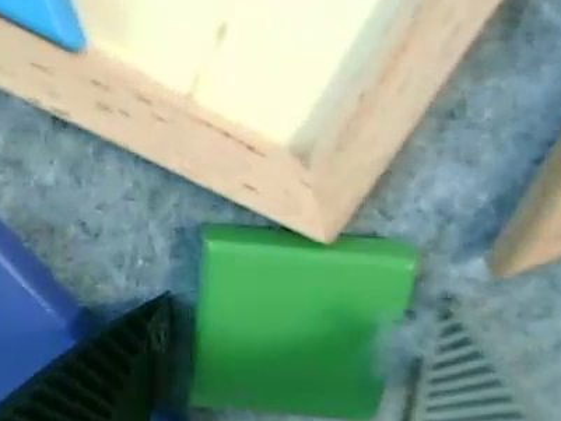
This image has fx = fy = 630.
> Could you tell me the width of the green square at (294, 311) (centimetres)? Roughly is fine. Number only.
3
